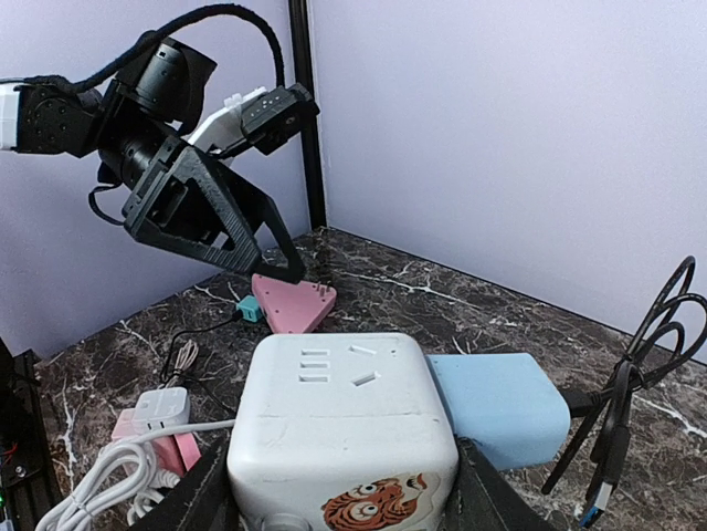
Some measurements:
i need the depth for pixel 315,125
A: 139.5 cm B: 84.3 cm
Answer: B
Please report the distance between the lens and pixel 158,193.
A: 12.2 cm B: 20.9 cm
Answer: B
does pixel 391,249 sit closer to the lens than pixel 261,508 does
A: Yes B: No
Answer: B
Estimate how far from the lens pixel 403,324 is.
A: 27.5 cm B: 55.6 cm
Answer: B
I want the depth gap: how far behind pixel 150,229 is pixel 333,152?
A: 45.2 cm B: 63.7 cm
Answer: B
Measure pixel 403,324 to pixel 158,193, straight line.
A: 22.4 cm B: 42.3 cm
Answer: B
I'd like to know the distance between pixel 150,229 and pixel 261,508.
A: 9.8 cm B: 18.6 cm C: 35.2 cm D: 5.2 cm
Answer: B
